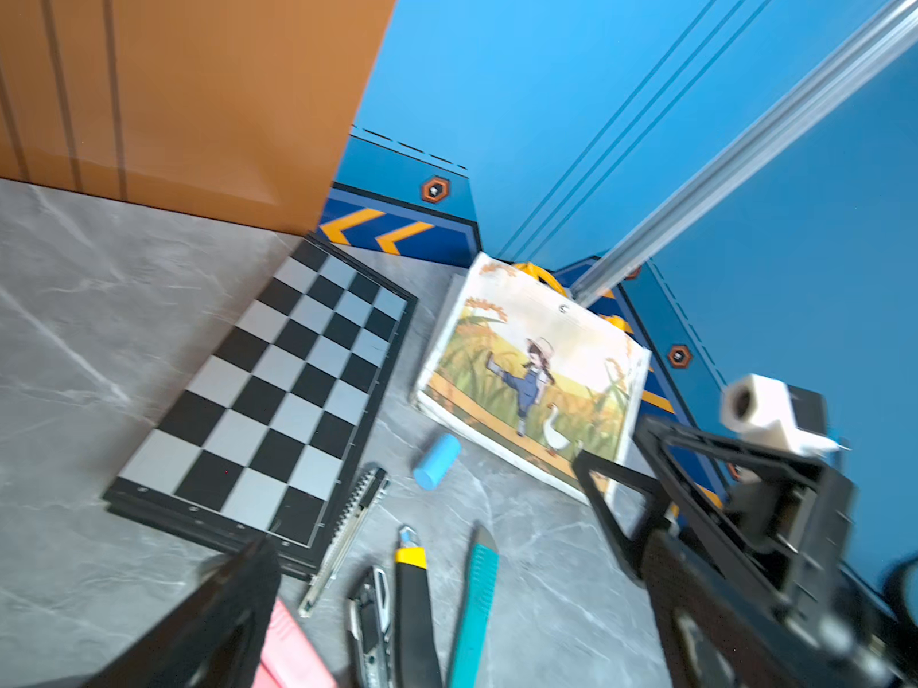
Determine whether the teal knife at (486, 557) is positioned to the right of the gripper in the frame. Yes
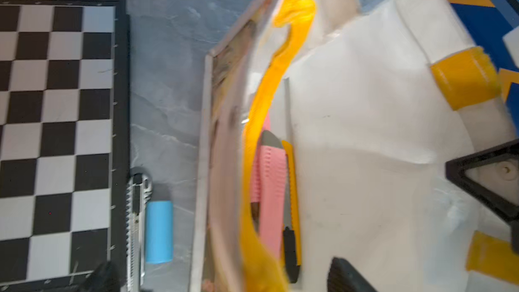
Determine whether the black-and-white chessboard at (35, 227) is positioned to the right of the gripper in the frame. No
